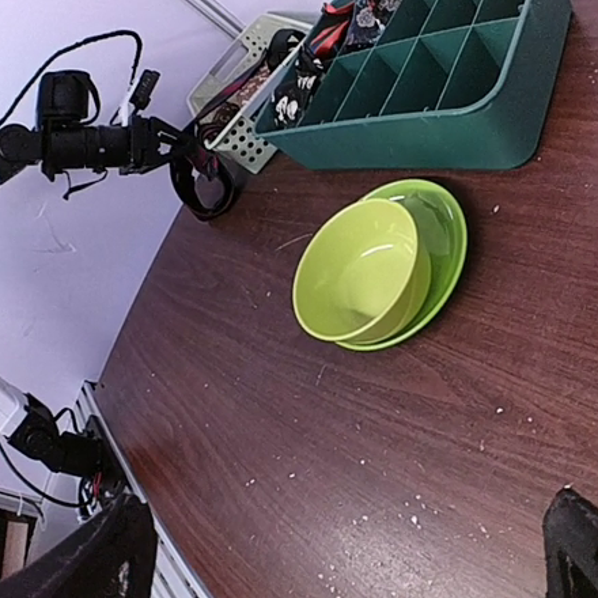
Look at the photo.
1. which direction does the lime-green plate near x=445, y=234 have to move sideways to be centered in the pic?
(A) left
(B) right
A
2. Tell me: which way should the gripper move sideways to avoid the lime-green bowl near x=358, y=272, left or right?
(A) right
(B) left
B
